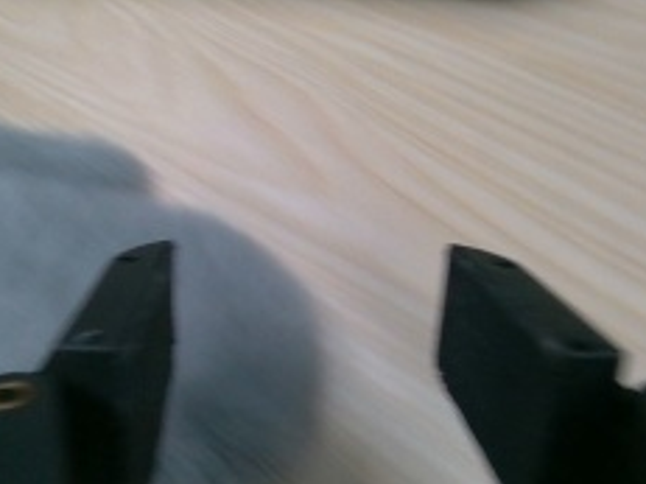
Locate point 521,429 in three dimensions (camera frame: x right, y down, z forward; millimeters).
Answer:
(25, 24, 80)

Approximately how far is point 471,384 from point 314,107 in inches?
4.77

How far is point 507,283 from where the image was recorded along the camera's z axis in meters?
0.090

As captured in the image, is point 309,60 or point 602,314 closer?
point 602,314

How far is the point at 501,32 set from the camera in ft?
0.713

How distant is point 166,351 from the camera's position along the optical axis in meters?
0.086

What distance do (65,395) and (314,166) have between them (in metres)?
0.125

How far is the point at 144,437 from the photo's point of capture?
74 millimetres

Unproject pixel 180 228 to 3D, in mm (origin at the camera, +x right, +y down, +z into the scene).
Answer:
(-37, -4, 153)

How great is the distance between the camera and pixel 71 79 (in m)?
0.191

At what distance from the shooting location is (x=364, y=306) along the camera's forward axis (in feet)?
0.523

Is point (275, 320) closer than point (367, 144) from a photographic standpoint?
Yes

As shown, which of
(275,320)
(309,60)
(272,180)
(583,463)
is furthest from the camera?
(309,60)

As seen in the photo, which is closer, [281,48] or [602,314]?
[602,314]

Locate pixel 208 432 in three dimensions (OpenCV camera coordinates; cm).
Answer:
(-2.4, 4.0, 12.6)

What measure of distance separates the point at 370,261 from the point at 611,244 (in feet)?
0.217

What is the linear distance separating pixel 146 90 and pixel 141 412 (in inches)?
5.62

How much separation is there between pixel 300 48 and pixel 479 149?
2.68 inches

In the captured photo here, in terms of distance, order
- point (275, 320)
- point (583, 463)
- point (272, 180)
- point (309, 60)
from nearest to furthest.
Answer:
point (583, 463)
point (275, 320)
point (272, 180)
point (309, 60)

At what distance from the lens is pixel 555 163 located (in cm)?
18.9

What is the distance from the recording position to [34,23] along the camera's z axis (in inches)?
8.01

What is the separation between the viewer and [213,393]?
0.415 ft

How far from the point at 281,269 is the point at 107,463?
0.320 feet
